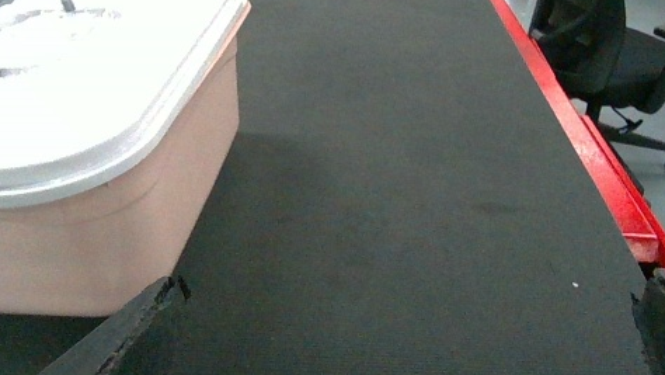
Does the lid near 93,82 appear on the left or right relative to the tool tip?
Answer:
Left!
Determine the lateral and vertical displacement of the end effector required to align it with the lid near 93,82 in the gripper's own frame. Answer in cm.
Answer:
Left by 16.8 cm; down by 5.3 cm.
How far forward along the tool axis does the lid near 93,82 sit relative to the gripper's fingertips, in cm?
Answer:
About 23.1 cm.
